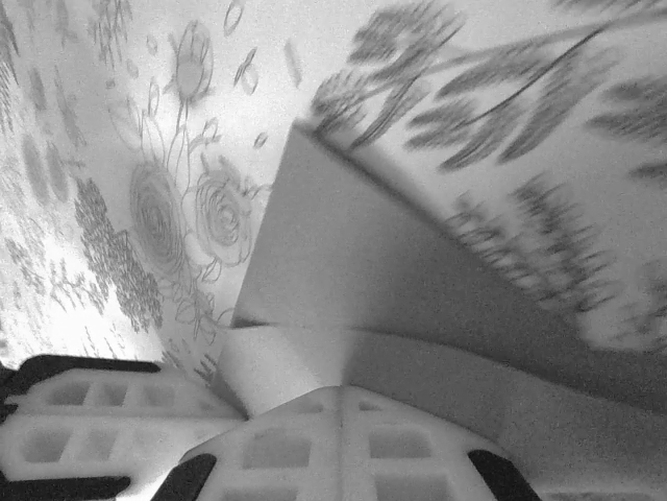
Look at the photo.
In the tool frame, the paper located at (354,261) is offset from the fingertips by 0.002 m right, 0.036 m up and 0.003 m forward.
